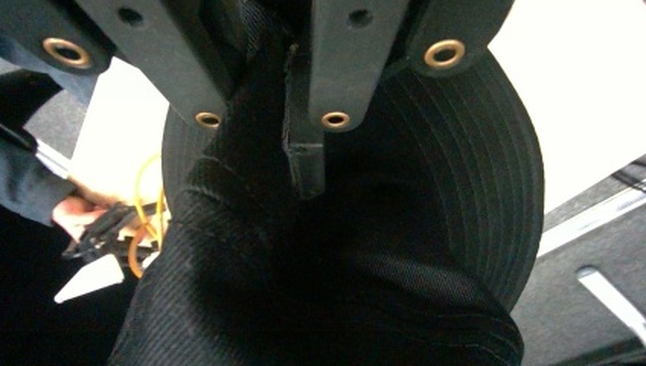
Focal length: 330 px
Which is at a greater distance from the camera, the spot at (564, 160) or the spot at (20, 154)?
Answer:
the spot at (20, 154)
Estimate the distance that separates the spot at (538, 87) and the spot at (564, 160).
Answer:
11.1 centimetres
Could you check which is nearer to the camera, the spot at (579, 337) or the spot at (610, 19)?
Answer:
the spot at (610, 19)
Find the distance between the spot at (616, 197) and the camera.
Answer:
101.2 centimetres
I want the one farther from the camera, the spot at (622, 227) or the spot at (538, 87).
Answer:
the spot at (622, 227)
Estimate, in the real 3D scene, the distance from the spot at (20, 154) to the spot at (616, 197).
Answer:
147.6 centimetres
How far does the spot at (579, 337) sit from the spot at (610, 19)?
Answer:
153.6 centimetres
